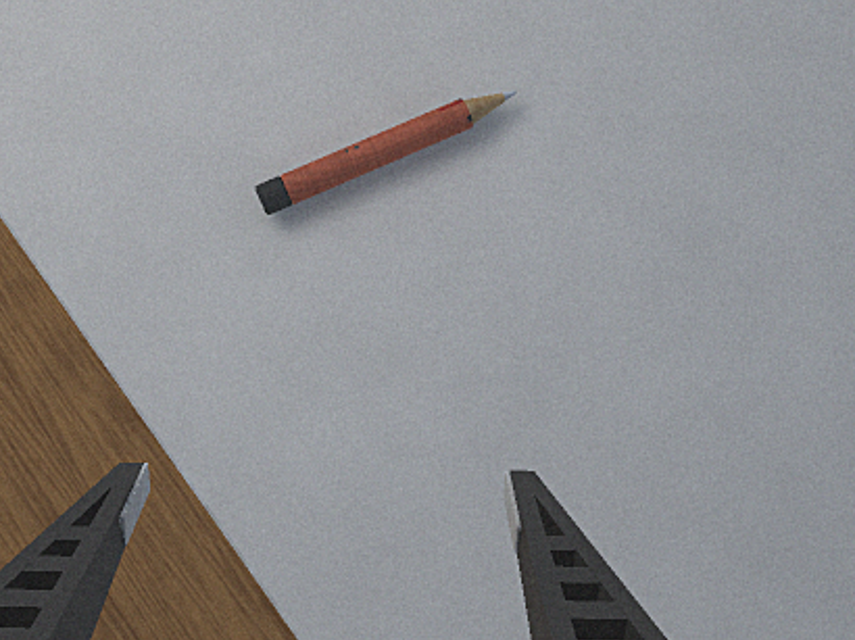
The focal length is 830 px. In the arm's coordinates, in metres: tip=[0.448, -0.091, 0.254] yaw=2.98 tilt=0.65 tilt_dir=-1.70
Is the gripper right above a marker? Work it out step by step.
Marker: at (376, 151)
Going straight down, the gripper lands at: (372, 479)
Gap right in the image ≈ -0.001 m
Gap up in the image ≈ 0.147 m
Image right, in the arm's axes = (cos(yaw), sin(yaw)) = (cos(2.98), sin(2.98)) = (-0.987, 0.161)
Image up, in the arm's axes = (-sin(yaw), cos(yaw)) = (-0.161, -0.987)
Move = gap right × image right + gap up × image up = -0.001 × (-0.987, 0.161) + 0.147 × (-0.161, -0.987) = (-0.023, -0.145) m
Goal = tip + move = (0.448, -0.091) + (-0.023, -0.145) = (0.425, -0.236) m
Distance to move = √((-0.023)² + (-0.145)²) = 0.147 m
Lined up (within 0.02 m)? 0.147 ≥ 0.02, so no
